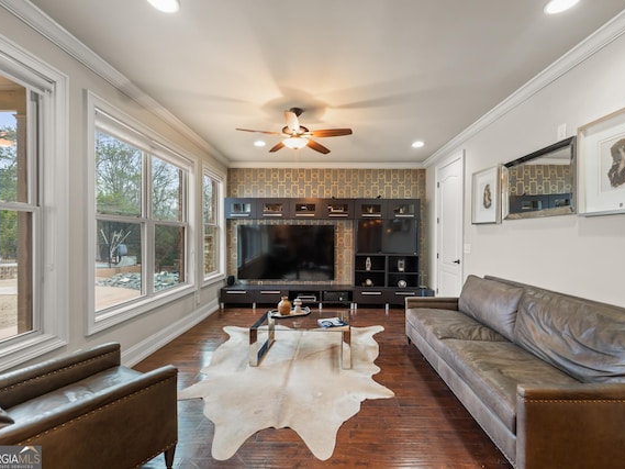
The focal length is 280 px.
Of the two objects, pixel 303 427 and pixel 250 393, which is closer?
pixel 303 427

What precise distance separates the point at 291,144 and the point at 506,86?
222 centimetres

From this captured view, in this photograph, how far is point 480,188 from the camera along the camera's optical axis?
3.46m

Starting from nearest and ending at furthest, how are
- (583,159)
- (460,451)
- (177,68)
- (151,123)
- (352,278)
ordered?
(460,451) < (583,159) < (177,68) < (151,123) < (352,278)

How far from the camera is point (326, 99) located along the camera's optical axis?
9.54 ft

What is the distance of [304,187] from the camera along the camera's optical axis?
5.54 m

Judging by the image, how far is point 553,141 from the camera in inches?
93.3

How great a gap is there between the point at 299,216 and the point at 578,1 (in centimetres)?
413

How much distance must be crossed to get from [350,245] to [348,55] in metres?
3.63

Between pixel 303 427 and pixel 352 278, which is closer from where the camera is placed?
pixel 303 427

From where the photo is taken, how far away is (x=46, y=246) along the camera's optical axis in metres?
2.13

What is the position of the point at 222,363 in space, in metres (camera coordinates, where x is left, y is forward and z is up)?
(0.90, 2.91, -1.29)

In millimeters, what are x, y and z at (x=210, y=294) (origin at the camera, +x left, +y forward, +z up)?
(1683, 4787, -1000)

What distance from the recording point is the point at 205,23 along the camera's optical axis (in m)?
1.93

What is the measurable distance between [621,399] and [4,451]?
8.30 feet

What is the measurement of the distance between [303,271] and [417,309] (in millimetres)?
2488

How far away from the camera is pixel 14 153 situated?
6.56 ft

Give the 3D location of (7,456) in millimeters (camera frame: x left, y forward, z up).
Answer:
(1095, 1067, -798)

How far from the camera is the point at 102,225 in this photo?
2773 mm

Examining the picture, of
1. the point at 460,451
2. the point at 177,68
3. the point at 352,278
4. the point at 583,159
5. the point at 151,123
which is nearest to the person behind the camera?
the point at 460,451

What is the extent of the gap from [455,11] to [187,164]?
3593mm

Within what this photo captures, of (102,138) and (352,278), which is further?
(352,278)

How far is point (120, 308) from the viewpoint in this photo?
113 inches
